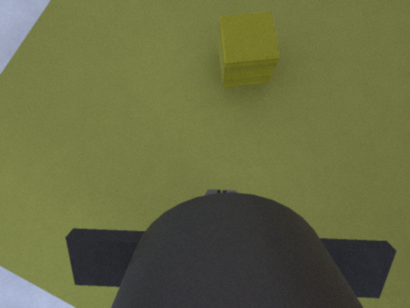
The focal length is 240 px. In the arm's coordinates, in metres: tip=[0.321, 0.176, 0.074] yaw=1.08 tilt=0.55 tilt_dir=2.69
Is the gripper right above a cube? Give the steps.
Cube: at (248, 49)
Going straight down, the gripper lands at: (218, 196)
Error right in the image ≈ 0.017 m
Error up in the image ≈ 0.103 m
Image right, in the arm's axes = (cos(yaw), sin(yaw)) = (cos(1.08), sin(1.08)) = (0.471, 0.882)
Image up, in the arm's axes = (-sin(yaw), cos(yaw)) = (-0.882, 0.471)
Move = error right × image right + error up × image up = 0.017 × (0.471, 0.882) + 0.103 × (-0.882, 0.471) = (-0.083, 0.064) m
New position = tip + move = (0.321, 0.176) + (-0.083, 0.064) = (0.238, 0.240) m
Length of the move = √((-0.083)² + 0.064²) = 0.105 m
Lined up (within 0.02 m)? 0.105 ≥ 0.02, so no
